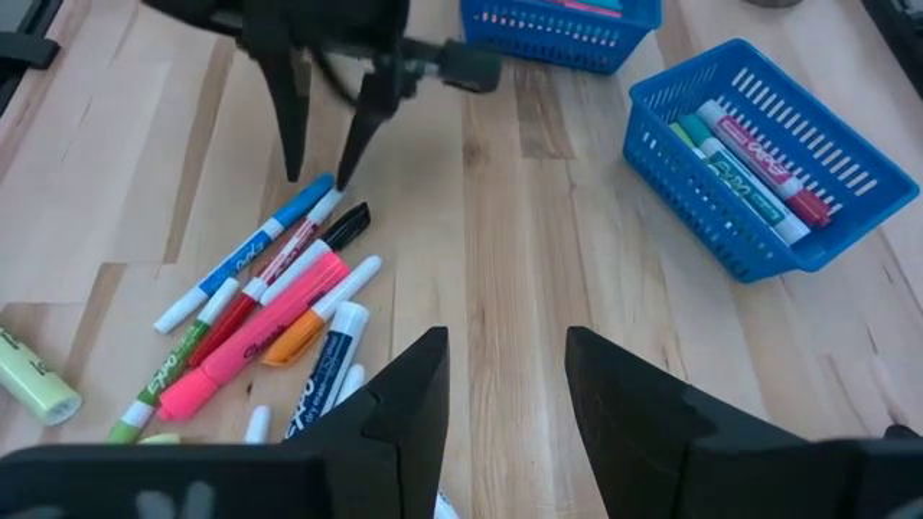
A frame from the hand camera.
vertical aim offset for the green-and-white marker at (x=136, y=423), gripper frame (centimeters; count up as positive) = -10
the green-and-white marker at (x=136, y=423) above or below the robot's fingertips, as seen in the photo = below
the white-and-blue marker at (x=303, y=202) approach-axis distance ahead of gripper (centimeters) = 20
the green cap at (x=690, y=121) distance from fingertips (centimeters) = 32
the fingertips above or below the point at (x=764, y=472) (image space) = above
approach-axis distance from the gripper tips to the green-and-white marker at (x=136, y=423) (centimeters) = 9
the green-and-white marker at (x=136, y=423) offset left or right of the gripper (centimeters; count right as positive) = -18
